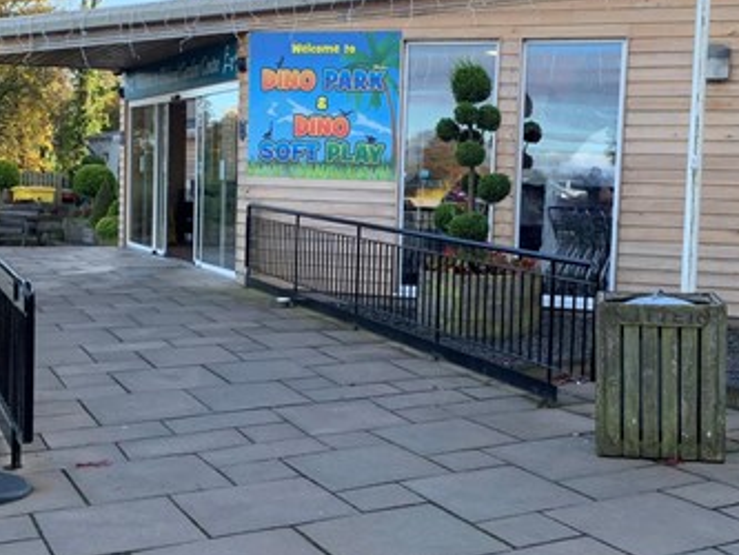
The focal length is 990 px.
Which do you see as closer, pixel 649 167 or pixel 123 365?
pixel 123 365

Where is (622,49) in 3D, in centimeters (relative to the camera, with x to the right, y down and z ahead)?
(222, -199, 860)

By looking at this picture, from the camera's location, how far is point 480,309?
23.8 ft

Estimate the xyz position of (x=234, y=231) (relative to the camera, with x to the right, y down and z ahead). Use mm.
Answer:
(-1480, -501, 10931)

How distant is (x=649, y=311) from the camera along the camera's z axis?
184 inches

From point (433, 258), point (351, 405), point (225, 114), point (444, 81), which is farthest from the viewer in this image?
point (225, 114)

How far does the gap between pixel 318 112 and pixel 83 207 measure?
1036cm

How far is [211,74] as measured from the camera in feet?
37.3

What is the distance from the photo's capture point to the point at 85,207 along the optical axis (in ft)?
61.6

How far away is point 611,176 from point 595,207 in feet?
1.02

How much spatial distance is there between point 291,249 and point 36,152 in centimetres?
1984

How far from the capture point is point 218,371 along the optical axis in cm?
654

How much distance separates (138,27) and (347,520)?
7.88m

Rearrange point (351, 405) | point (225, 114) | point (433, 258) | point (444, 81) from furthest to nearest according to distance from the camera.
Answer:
1. point (225, 114)
2. point (444, 81)
3. point (433, 258)
4. point (351, 405)

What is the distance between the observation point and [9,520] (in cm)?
384

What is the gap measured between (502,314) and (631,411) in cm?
250

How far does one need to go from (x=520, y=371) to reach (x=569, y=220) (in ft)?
10.1

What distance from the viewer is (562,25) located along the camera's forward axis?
8.69 m

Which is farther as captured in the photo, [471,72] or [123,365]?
[471,72]

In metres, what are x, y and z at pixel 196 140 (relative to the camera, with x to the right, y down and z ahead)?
(-2.10, -1.66, 12.09)

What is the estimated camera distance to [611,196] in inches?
345

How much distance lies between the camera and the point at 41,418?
17.6ft

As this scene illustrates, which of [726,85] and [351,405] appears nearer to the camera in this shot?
[351,405]
